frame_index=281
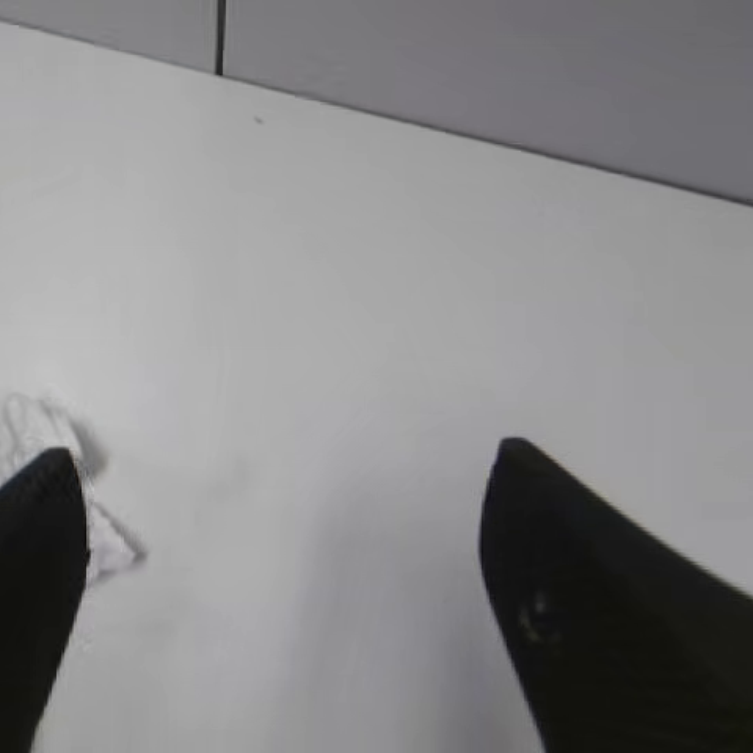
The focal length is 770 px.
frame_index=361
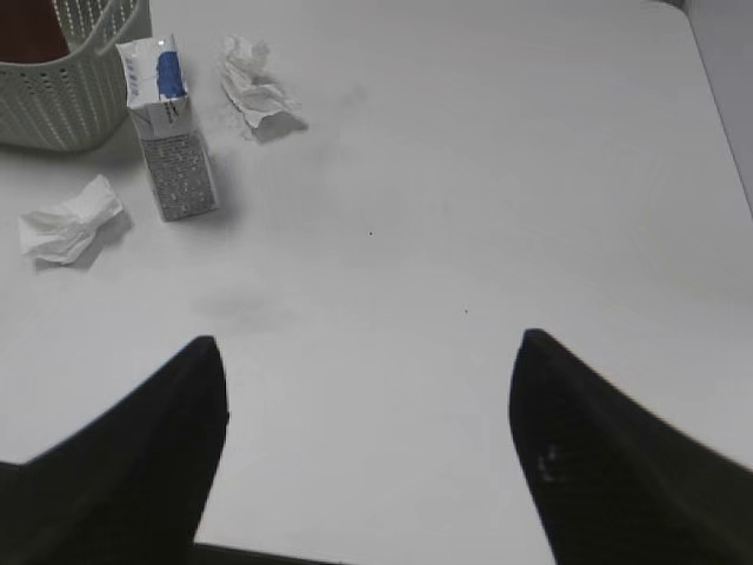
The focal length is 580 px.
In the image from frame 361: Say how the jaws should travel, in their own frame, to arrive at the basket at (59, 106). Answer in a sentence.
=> Shift 8.2 in to the left, 0.2 in up and 12.4 in forward.
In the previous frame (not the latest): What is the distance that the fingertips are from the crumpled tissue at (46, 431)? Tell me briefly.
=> approx 10.6 in
